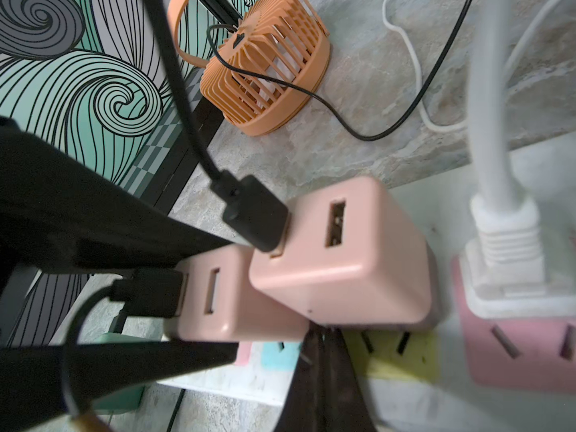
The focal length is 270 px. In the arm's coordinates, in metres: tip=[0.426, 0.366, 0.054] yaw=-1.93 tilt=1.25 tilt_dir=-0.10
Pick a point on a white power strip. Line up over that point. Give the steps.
White power strip: at (551, 174)
Where the gripper would land: (378, 364)
Error right in the picture ≈ 0.085 m
Error up in the picture ≈ 0.039 m
Picture right, in the arm's axes = (cos(yaw), sin(yaw)) = (cos(-1.93), sin(-1.93)) = (-0.352, -0.936)
Picture up, in the arm's axes = (-sin(yaw), cos(yaw)) = (0.936, -0.352)
Move = error right × picture right + error up × picture up = 0.085 × (-0.352, -0.936) + 0.039 × (0.936, -0.352) = (0.007, -0.093) m
Target = tip + move = (0.426, 0.366) + (0.007, -0.093) = (0.433, 0.273) m
Length of the move = √(0.007² + (-0.093)²) = 0.093 m
Lined up before the move (within 0.02 m)? 0.093 ≥ 0.02, so no
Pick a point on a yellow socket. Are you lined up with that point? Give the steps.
Yellow socket: at (397, 359)
Where the gripper would land: (378, 364)
Error right in the picture ≈ 0.021 m
Error up in the picture ≈ -0.004 m
Picture right, in the arm's axes = (cos(yaw), sin(yaw)) = (cos(-1.93), sin(-1.93)) = (-0.352, -0.936)
Picture up, in the arm's axes = (-sin(yaw), cos(yaw)) = (0.936, -0.352)
Move = error right × picture right + error up × picture up = 0.021 × (-0.352, -0.936) + (-0.004) × (0.936, -0.352) = (-0.011, -0.018) m
Target = tip + move = (0.426, 0.366) + (-0.011, -0.018) = (0.415, 0.348) m
Length of the move = √((-0.011)² + (-0.018)²) = 0.021 m
Lined up (within 0.02 m)? 0.021 ≥ 0.02, so no
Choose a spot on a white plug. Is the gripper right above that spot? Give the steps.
White plug: at (518, 282)
Where the gripper would land: (378, 364)
Error right in the picture ≈ 0.064 m
Error up in the picture ≈ 0.007 m
Picture right, in the arm's axes = (cos(yaw), sin(yaw)) = (cos(-1.93), sin(-1.93)) = (-0.352, -0.936)
Picture up, in the arm's axes = (-sin(yaw), cos(yaw)) = (0.936, -0.352)
Move = error right × picture right + error up × picture up = 0.064 × (-0.352, -0.936) + 0.007 × (0.936, -0.352) = (-0.016, -0.062) m
Target = tip + move = (0.426, 0.366) + (-0.016, -0.062) = (0.410, 0.304) m
Length of the move = √((-0.016)² + (-0.062)²) = 0.064 m
Lined up (within 0.02 m)? 0.064 ≥ 0.02, so no
